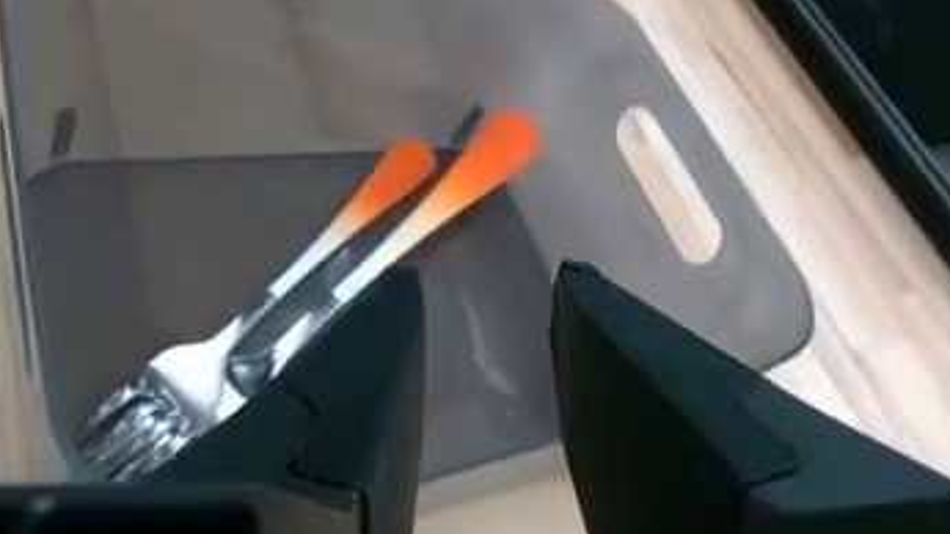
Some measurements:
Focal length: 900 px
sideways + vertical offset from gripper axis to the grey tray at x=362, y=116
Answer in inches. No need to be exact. left 1; down 2
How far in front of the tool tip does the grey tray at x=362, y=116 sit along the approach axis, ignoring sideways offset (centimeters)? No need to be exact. 22
